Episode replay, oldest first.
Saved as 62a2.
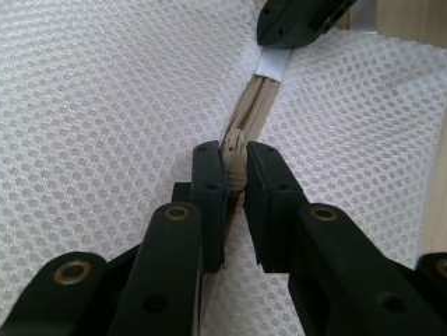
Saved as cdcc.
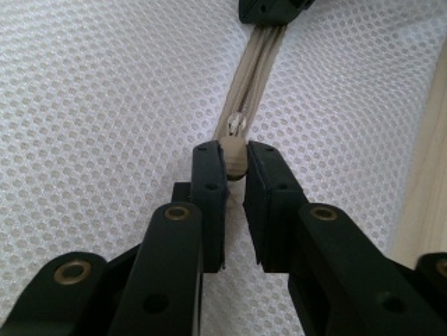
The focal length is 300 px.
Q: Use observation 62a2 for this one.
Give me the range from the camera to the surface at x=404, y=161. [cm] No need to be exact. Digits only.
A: 13
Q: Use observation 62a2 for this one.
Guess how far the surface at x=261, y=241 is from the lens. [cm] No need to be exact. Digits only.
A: 8
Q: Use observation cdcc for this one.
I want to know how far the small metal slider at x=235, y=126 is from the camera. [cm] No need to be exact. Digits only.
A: 13
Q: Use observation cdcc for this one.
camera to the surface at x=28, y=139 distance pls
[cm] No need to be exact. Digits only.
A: 11
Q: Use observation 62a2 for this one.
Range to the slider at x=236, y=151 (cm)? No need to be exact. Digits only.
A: 11
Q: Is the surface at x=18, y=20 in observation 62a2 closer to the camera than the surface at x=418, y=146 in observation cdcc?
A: Yes
